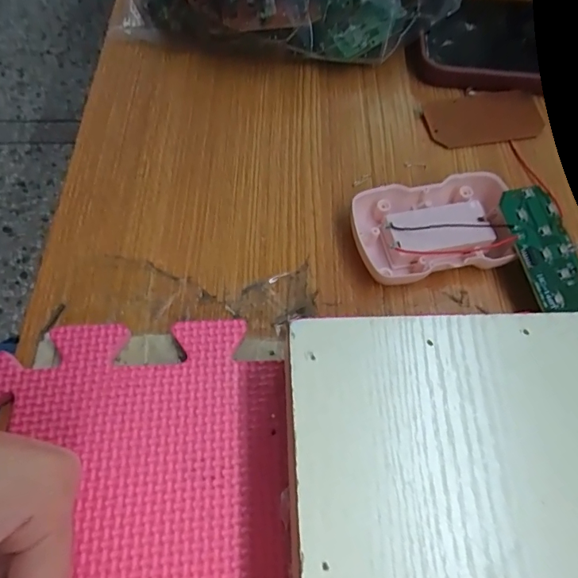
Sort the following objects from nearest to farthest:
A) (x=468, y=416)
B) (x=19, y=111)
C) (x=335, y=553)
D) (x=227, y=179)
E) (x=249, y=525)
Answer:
1. (x=335, y=553)
2. (x=468, y=416)
3. (x=249, y=525)
4. (x=227, y=179)
5. (x=19, y=111)

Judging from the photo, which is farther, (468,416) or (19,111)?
(19,111)

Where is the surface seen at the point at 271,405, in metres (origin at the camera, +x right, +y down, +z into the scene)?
(-0.008, 0.051, 0.198)

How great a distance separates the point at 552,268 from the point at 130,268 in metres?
0.216

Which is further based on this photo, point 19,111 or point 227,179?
point 19,111

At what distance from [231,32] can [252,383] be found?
21.3cm

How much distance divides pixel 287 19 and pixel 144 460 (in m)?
0.260

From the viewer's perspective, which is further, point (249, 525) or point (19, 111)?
point (19, 111)

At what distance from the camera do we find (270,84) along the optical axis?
303 millimetres

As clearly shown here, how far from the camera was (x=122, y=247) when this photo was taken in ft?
0.784

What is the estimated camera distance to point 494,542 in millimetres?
140

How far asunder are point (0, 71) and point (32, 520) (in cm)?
156.8

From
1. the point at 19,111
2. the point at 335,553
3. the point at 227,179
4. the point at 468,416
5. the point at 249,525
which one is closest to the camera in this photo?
the point at 335,553

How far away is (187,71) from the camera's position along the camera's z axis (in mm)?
308

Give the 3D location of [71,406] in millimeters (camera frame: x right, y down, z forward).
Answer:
(-94, 51, 194)

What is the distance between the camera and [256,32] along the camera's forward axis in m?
0.274

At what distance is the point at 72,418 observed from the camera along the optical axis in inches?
7.56

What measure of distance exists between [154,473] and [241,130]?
0.655ft

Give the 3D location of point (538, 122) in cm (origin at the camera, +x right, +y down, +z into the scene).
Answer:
(16.0, -10.7, 28.8)

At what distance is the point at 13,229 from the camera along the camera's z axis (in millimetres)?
1089

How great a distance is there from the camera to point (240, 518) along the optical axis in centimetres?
17.9

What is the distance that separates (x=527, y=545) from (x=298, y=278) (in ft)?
0.479

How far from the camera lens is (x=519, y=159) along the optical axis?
279mm
